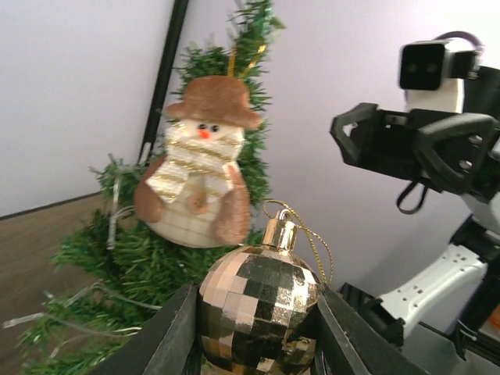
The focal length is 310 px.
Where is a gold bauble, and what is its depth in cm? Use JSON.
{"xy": [258, 310], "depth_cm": 7.6}
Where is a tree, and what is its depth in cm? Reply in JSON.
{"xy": [146, 267], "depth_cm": 25.8}
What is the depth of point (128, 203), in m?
0.25
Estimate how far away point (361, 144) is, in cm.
31.5
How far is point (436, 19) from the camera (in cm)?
65.7
